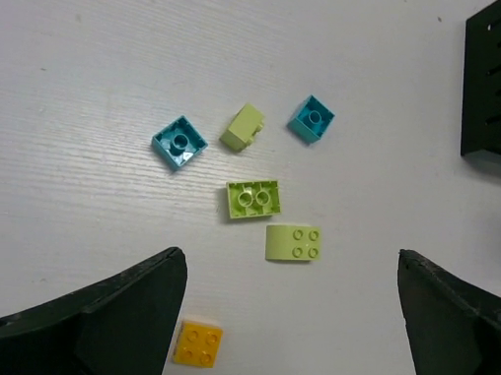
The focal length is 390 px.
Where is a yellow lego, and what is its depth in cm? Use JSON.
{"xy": [198, 339], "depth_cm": 31.4}
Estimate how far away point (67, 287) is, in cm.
29.3
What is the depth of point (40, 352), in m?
0.069
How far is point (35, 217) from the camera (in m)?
0.287
